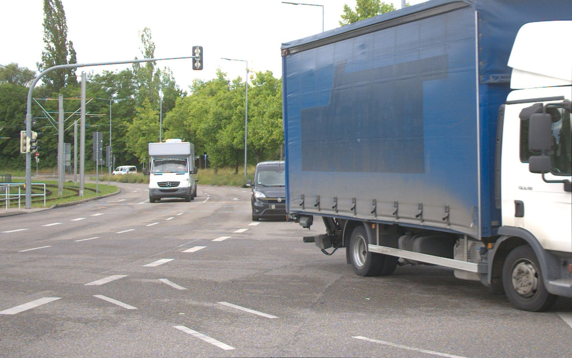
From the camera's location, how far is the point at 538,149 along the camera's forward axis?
10519 millimetres

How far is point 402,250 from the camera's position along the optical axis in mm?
14182

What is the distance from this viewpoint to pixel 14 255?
20.0 m

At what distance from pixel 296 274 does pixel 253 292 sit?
2457 millimetres

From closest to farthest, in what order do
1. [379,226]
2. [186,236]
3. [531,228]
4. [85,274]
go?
1. [531,228]
2. [379,226]
3. [85,274]
4. [186,236]

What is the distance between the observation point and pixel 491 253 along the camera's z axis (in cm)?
1217

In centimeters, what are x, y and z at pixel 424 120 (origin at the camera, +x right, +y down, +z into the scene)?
(179, -69, 1296)

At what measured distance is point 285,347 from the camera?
30.3 ft

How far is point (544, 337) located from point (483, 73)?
11.8 feet

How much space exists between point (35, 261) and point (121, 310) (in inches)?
293

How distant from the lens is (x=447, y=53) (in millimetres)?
12363

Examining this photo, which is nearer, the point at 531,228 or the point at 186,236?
the point at 531,228

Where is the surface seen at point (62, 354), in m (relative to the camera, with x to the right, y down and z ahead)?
(-1.93, 1.54, 8.86)

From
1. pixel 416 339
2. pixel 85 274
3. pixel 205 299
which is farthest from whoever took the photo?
pixel 85 274

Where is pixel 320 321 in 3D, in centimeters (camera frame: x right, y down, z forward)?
(39, 156, 1094)

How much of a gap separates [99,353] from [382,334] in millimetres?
2717

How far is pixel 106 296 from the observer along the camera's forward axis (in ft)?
43.2

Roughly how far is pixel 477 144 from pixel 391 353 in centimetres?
400

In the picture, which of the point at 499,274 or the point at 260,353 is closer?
the point at 260,353

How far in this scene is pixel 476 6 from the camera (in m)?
12.1

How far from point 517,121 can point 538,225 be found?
3.73 ft

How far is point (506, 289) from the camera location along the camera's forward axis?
1157 centimetres

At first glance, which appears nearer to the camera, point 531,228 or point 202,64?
point 531,228
